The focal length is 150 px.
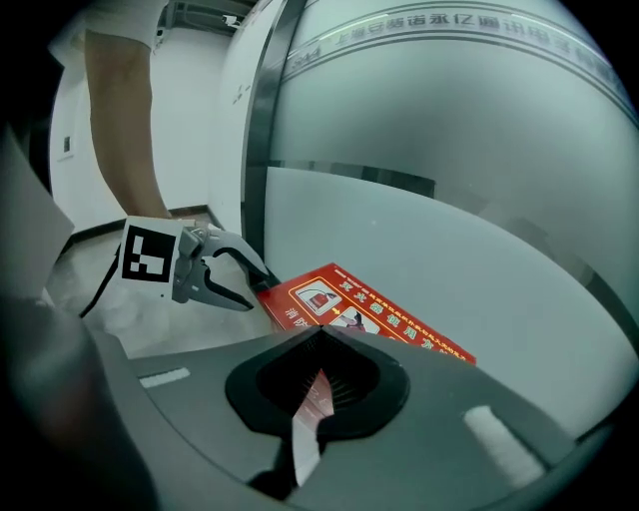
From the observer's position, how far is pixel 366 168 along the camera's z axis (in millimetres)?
363

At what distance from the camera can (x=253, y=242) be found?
883 millimetres

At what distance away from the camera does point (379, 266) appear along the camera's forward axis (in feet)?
1.311

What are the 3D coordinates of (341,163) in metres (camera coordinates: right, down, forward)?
(0.063, -0.267, 0.411)

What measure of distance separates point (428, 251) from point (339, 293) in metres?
0.226

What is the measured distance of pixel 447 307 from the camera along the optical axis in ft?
0.926

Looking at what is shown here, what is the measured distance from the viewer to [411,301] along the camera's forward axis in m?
0.347

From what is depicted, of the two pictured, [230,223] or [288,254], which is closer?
[288,254]

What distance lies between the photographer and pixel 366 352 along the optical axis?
0.224 feet

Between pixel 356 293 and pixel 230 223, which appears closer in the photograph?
pixel 356 293

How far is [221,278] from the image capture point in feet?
3.379

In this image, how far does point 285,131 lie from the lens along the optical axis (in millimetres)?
558

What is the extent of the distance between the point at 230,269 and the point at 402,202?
126.5cm

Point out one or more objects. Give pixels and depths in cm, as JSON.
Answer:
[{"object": "box lid", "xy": [369, 312], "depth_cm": 23.7}]

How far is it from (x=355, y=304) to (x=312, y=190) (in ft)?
1.406

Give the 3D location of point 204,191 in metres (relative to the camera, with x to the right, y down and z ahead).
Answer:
(-2.023, -1.061, 2.124)

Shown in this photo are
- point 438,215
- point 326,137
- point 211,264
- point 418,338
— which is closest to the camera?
point 418,338

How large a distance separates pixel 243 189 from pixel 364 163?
65.5 cm
